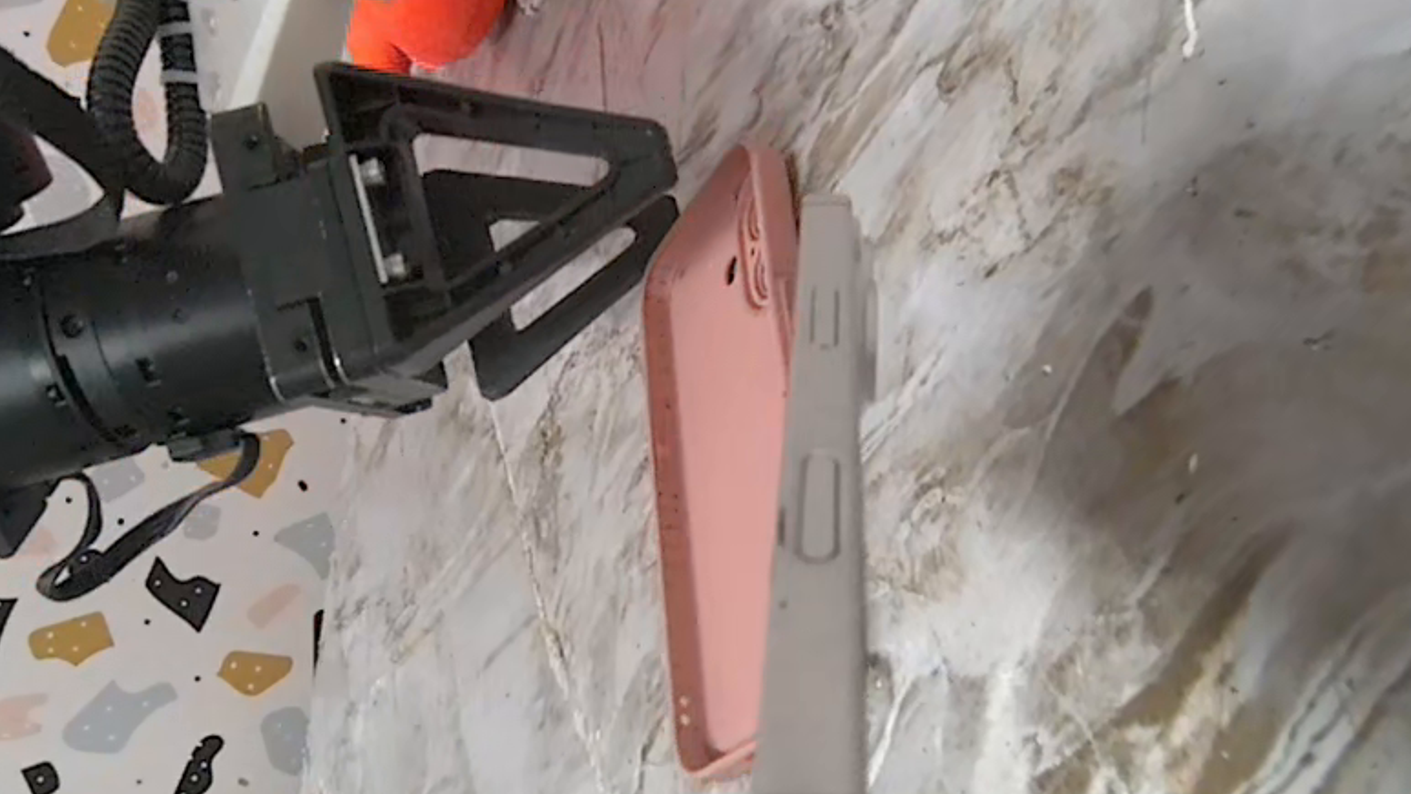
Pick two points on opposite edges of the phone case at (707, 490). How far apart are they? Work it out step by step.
Physical size ≈ 16.4 cm
Edge pixels: (689, 771), (729, 151)
Size in pixels = √((729 − 689)² + (771 − 151)²) = 621 px
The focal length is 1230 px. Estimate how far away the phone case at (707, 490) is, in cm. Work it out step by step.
Depth = focal length × physical size / size in pixels = 1230 × 16.4 / 621 = 32.5 cm
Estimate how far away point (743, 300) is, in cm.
33.8
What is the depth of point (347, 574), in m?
0.686
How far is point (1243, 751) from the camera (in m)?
0.187
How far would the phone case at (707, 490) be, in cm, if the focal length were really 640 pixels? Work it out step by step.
Depth = focal length × physical size / size in pixels = 640 × 16.4 / 621 = 16.9 cm
